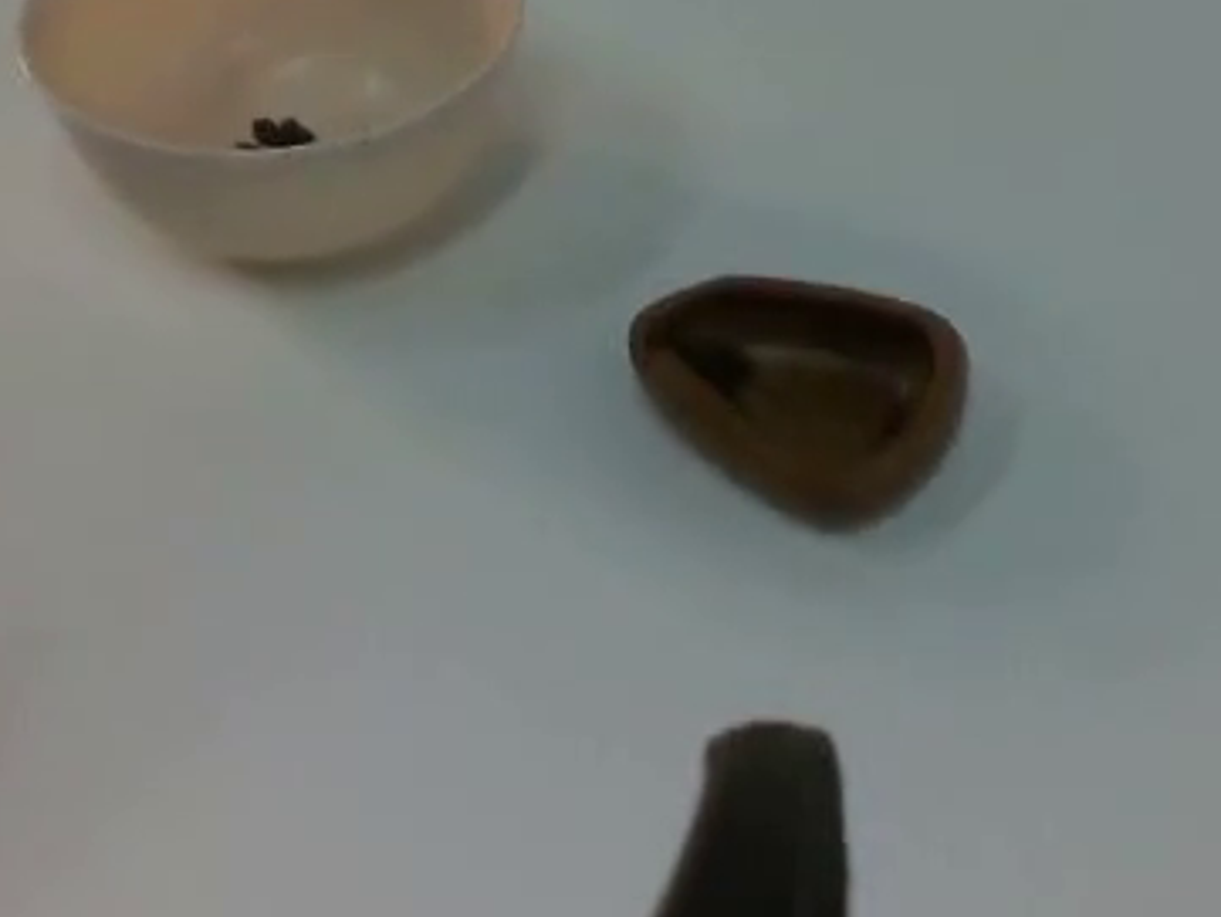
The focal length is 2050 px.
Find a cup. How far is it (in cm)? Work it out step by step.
Position in the image: (799, 394)
Edges: (633, 368), (955, 432)
Apparent size = sqrt((955 - 633)^2 + (432 - 368)^2) = 328 px
Physical size: about 9.0 cm
Depth = focal length * physical size / apparent size = 2050 * 9.0 / 328 = 56.2 cm
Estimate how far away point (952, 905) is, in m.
0.458
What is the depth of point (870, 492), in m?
0.523
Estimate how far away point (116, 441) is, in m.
0.564
